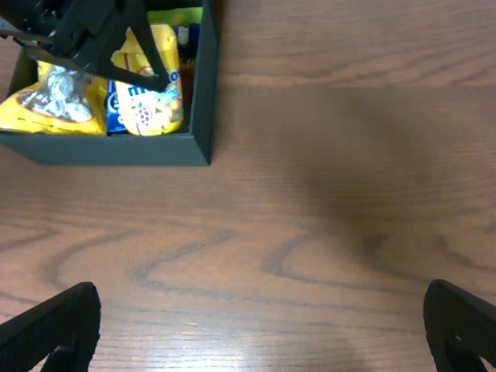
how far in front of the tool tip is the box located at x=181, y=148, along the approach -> 246 mm.
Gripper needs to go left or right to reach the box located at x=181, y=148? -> Left.
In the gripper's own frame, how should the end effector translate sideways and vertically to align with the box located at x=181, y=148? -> 77 mm to the left, 35 mm down.
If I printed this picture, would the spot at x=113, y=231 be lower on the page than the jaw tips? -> No.
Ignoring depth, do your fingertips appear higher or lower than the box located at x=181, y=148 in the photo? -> Lower.
